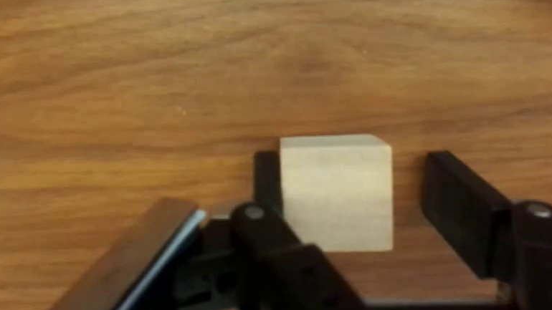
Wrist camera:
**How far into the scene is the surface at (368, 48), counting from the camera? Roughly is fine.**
Around 18 cm.

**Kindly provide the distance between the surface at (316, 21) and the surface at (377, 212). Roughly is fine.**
Around 7 cm.

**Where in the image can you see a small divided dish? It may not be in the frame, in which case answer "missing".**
missing

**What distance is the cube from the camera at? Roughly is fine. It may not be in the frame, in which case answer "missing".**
Around 16 cm.

